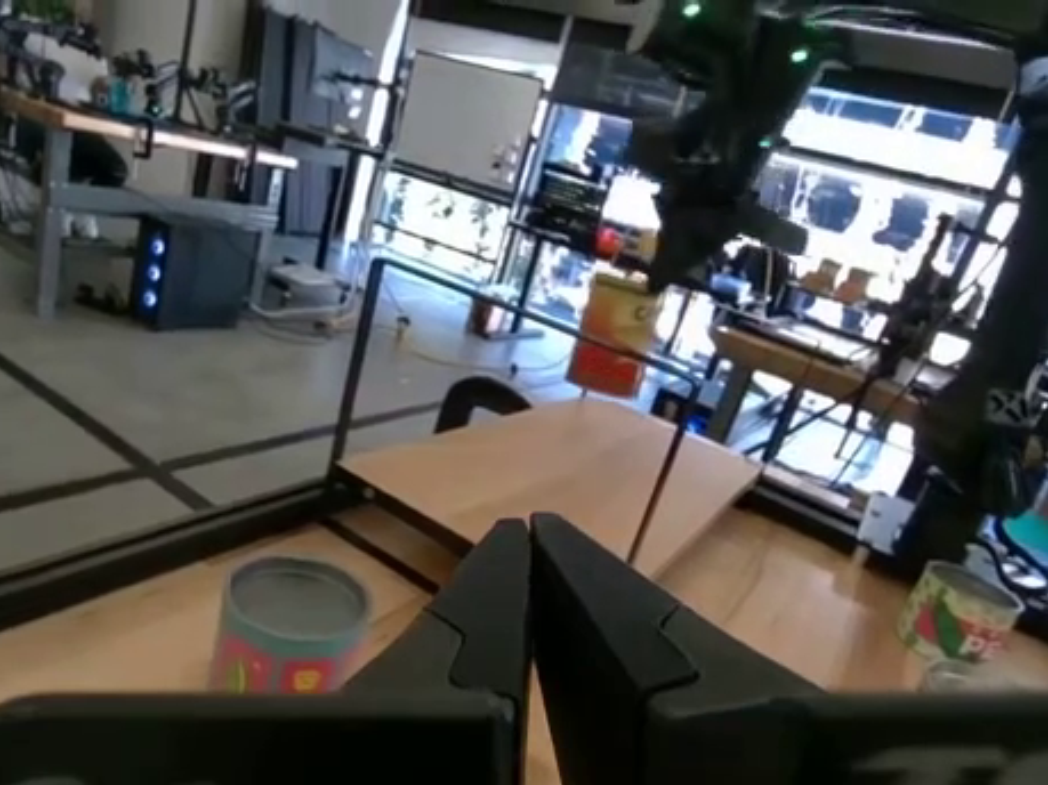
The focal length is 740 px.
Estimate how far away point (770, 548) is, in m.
0.66
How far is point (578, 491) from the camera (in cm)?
54.5
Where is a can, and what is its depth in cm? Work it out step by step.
Location: (295, 603)
Edge pixels: (220, 625), (366, 625)
Apparent size = 366 - 220 = 146 px
Physical size ~ 6.0 cm
Depth = focal length * physical size / apparent size = 740 * 6.0 / 146 = 30.4 cm
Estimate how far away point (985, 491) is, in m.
0.63
